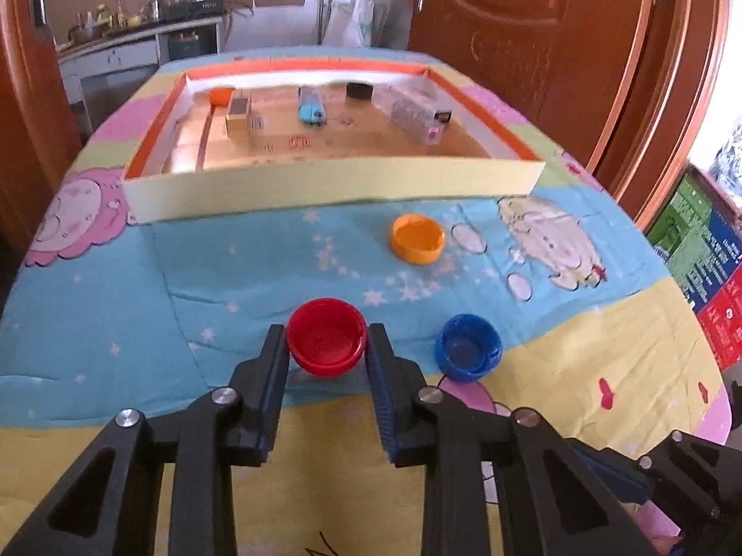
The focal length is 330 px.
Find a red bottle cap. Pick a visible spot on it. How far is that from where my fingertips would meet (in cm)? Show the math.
Where the fingertips would meet: pixel (328, 334), depth ≈ 13.1 cm
Red bottle cap: pixel (325, 348), depth ≈ 12.4 cm
Forward = object depth − fingertip depth = 12.4 − 13.1 = -0.7 cm
Right of the fingertips ≈ -0.1 cm
Down from the fingertips ≈ 0.4 cm
Total distance = √(forward² + right² + down²) = √((-0.7)² + (-0.1)² + 0.4²) = 0.8 cm
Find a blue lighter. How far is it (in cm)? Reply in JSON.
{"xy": [312, 108], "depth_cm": 26.5}
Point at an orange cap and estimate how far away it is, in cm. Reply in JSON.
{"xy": [416, 238], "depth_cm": 17.7}
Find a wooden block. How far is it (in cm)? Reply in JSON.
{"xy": [238, 119], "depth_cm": 23.8}
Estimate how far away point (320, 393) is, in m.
0.12
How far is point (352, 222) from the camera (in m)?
0.19
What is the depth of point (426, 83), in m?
0.36
